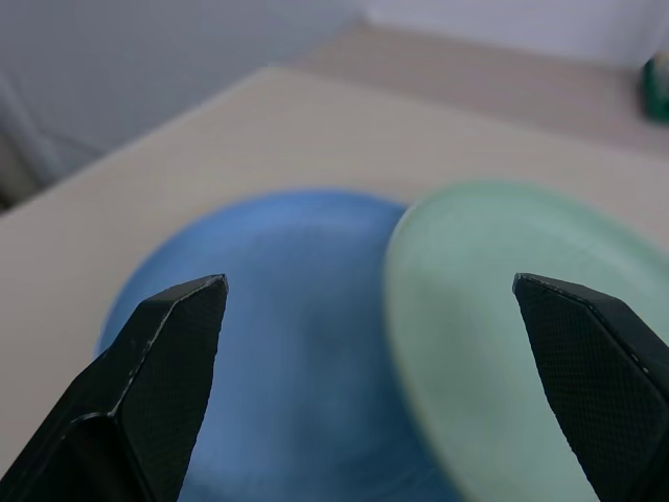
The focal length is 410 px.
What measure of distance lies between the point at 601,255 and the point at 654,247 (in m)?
0.028

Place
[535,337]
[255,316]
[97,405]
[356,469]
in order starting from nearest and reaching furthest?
[97,405] → [535,337] → [356,469] → [255,316]

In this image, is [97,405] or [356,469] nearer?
[97,405]

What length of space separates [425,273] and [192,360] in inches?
4.70

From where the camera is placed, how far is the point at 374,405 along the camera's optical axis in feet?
0.533

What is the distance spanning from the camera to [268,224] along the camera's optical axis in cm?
22.8

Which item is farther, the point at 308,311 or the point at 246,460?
the point at 308,311

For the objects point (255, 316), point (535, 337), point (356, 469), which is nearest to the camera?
point (535, 337)

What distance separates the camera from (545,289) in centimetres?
8.9

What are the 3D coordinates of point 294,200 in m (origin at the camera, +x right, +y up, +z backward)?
(-0.023, 0.030, -0.233)

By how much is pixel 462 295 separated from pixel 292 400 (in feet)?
0.287

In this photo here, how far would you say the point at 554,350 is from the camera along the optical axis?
3.27 inches

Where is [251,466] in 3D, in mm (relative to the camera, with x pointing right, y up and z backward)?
(-30, -76, -147)

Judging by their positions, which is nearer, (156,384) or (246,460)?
(156,384)

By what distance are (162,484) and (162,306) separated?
29mm

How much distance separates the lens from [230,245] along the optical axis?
0.718ft

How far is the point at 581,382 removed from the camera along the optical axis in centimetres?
7.4

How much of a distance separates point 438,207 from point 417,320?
58mm

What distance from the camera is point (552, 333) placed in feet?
0.277

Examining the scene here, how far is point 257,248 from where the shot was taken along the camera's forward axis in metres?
0.221

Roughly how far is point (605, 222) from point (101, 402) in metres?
0.258

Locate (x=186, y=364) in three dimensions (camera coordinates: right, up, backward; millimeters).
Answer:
(-27, -20, -75)

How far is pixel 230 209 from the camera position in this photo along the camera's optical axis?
22.5cm
